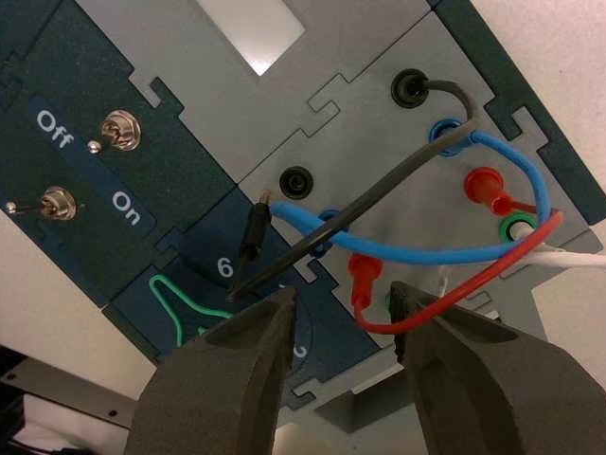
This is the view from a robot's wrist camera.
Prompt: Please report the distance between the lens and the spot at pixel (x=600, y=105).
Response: 0.206 m

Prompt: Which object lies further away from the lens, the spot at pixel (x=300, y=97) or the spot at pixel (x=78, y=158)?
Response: the spot at pixel (x=78, y=158)

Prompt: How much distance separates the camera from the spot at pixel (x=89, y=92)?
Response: 0.173 m

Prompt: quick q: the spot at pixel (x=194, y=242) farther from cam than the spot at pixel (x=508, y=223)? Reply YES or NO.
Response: YES

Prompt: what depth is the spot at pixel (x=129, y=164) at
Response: 0.181 m

